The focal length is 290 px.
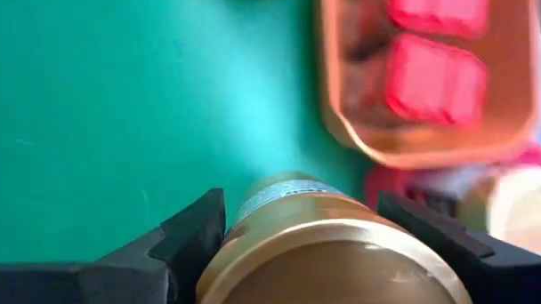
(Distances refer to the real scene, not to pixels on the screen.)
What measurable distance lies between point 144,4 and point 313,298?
9.91 inches

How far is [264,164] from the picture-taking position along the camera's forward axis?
0.245m

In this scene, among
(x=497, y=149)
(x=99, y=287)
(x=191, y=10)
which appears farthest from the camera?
(x=191, y=10)

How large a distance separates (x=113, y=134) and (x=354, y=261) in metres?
0.221

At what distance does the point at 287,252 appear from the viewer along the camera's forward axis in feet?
0.199

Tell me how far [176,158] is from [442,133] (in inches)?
7.90

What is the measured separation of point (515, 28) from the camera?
210 millimetres

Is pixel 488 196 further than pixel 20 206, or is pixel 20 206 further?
pixel 20 206

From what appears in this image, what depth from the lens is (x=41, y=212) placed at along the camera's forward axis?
0.219 meters

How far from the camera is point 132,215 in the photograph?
0.228 metres

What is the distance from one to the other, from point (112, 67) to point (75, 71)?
0.027 metres

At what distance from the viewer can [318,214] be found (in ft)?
0.218

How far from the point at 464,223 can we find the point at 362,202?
0.092 m

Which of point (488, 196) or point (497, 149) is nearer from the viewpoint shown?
point (488, 196)

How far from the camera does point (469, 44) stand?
0.754 feet

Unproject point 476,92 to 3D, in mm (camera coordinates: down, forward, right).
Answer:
(-39, 181, 133)

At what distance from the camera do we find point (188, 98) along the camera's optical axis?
23.6 centimetres

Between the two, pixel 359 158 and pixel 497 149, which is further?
pixel 359 158

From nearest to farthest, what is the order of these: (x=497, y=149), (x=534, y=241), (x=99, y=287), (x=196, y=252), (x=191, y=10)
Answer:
(x=99, y=287) → (x=196, y=252) → (x=534, y=241) → (x=497, y=149) → (x=191, y=10)

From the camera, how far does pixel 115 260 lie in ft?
0.185

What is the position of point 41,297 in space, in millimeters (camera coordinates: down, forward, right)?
(17, 34, -27)

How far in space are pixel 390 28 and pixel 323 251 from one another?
0.176 metres

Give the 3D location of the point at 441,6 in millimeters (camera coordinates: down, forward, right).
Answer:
(-91, 176, 107)
